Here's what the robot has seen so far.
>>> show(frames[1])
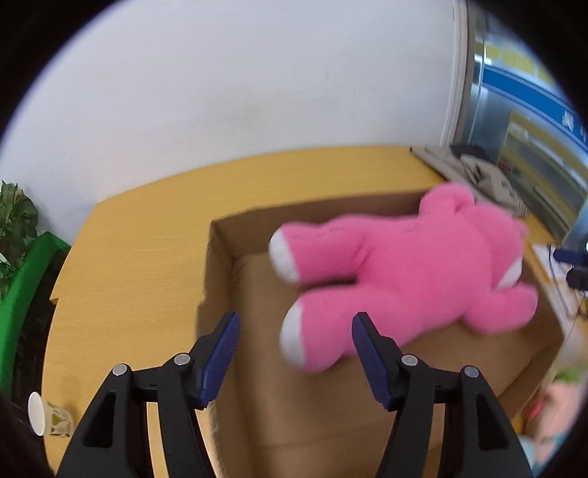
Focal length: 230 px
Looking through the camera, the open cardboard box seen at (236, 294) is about 11.4 in away.
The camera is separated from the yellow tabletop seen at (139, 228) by 16.1 in.
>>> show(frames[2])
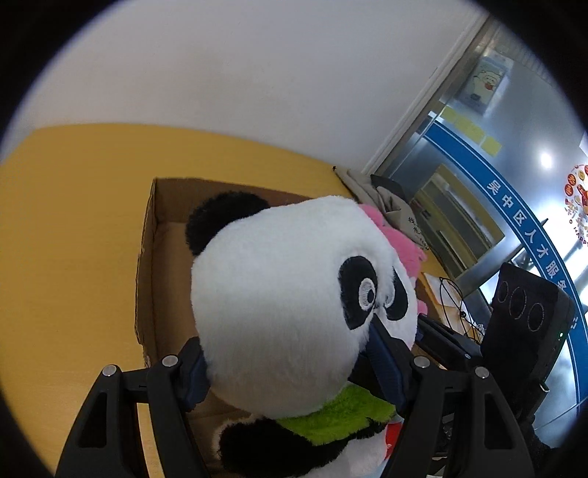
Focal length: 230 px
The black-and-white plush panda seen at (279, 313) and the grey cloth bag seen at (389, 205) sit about 26.7 in from each other.
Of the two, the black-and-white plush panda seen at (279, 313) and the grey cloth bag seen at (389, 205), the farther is the grey cloth bag.
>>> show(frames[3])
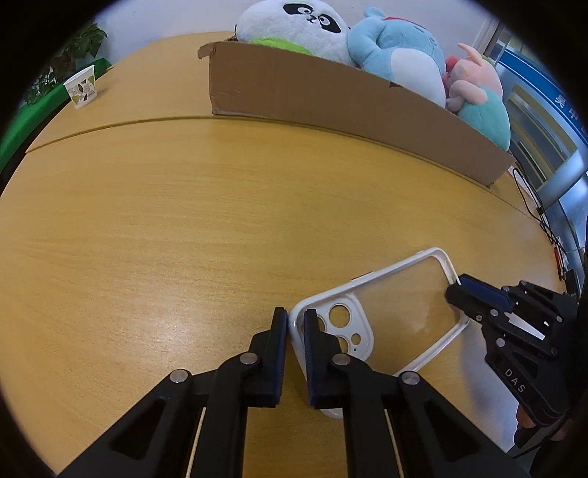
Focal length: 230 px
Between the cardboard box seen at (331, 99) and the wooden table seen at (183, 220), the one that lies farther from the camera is the cardboard box.
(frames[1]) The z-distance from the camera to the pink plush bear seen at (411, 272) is 7.9 in.
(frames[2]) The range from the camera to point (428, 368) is 2.7 in.
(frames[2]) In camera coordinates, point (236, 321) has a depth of 3.2 in.
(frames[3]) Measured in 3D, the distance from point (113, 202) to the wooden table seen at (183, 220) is 3.3 in.
